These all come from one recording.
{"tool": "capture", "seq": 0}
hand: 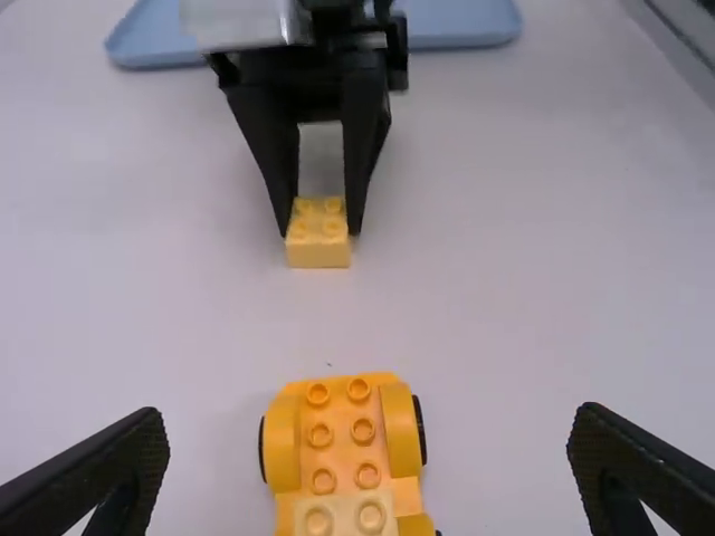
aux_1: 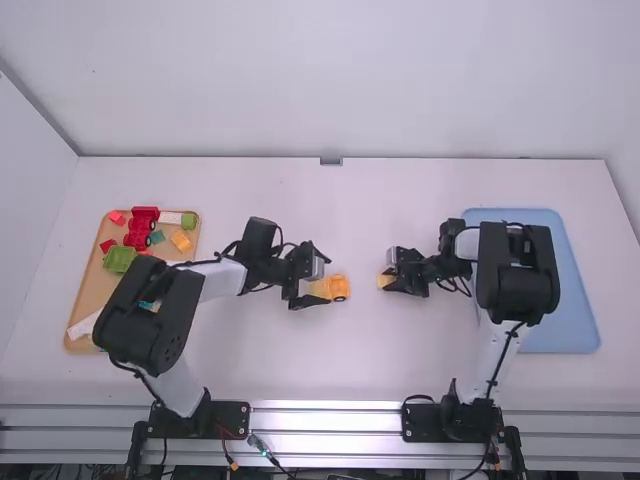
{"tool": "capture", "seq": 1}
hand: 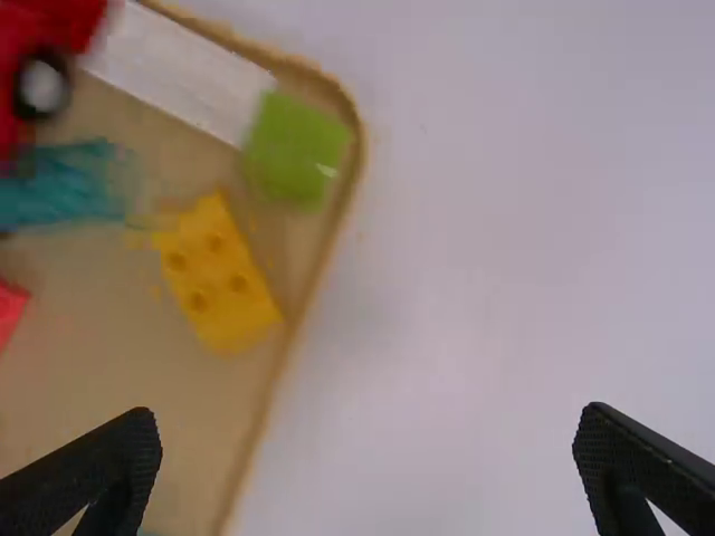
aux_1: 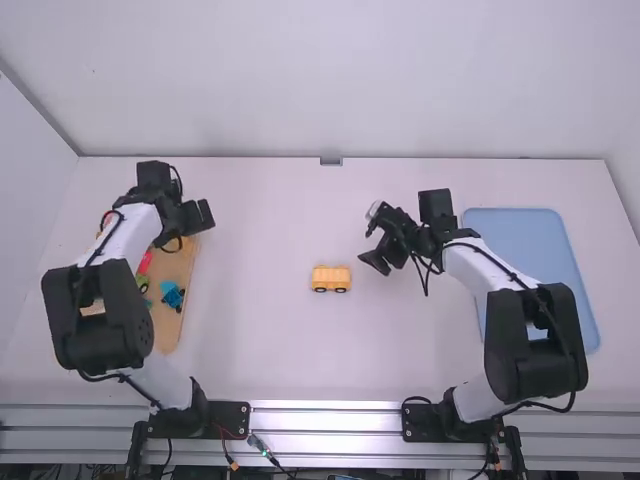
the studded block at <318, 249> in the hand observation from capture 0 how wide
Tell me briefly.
About 3.2 cm.
